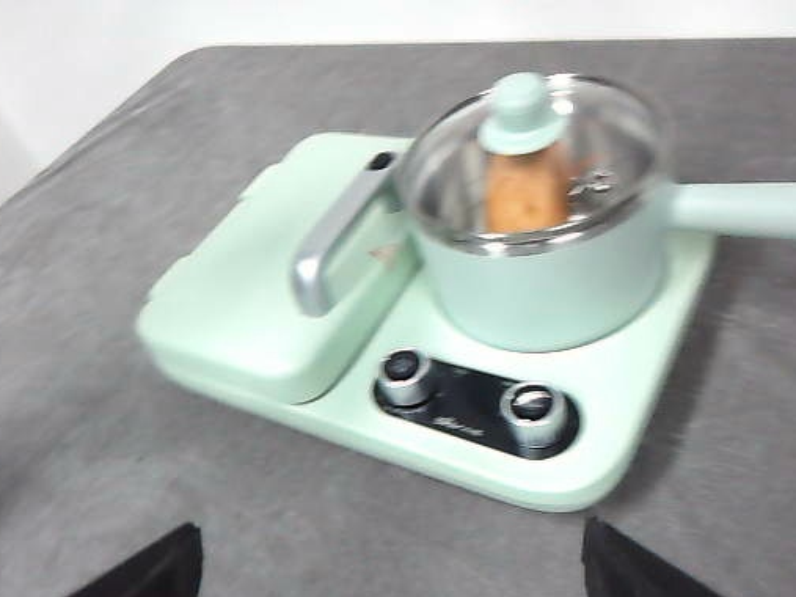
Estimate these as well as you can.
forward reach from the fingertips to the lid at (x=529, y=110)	31 cm
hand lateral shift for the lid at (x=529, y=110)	7 cm right
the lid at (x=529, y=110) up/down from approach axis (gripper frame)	7 cm up
